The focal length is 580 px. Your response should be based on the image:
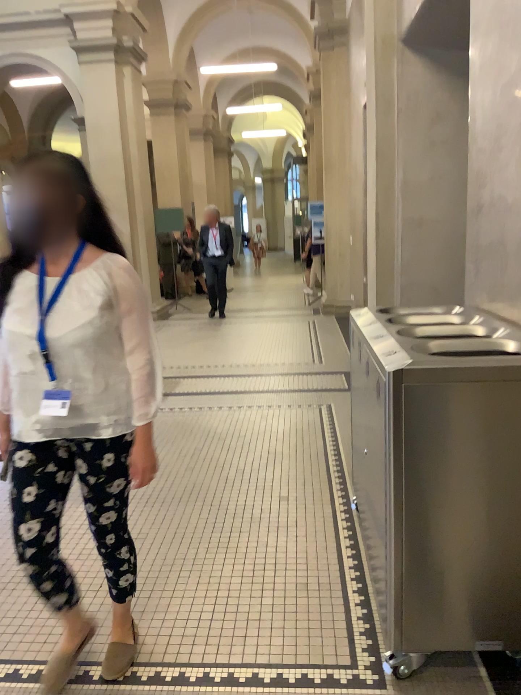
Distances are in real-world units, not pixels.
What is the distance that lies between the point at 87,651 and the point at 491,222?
2270 millimetres

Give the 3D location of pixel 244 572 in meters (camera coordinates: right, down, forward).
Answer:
(-0.06, 0.97, 2.40)

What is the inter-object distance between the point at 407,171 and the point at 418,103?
50 centimetres

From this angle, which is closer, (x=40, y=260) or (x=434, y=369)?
(x=434, y=369)

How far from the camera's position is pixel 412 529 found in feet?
5.55

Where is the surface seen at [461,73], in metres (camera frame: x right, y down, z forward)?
(1.47, -1.94, 4.21)

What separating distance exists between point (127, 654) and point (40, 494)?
64cm

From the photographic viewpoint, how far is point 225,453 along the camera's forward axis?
372 centimetres

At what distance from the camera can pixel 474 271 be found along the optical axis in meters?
2.68

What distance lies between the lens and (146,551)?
8.45 feet

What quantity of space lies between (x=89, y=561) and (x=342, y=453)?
1952mm

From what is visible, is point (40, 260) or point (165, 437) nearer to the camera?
point (40, 260)

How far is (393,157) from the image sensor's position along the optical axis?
4.59m

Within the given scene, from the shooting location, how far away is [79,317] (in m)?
1.64

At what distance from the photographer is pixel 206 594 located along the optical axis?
2266 millimetres

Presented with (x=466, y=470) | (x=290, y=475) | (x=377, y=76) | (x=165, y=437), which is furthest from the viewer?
(x=377, y=76)

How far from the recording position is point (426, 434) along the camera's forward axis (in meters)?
1.63

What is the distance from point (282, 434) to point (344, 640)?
205cm

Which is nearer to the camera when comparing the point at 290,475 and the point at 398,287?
the point at 290,475

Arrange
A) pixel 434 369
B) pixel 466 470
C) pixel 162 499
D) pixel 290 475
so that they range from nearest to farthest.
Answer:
pixel 434 369
pixel 466 470
pixel 162 499
pixel 290 475

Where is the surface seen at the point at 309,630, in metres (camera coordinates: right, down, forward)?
(0.18, 1.02, 2.03)

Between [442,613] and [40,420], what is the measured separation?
1.32m

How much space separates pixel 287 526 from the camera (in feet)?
9.00
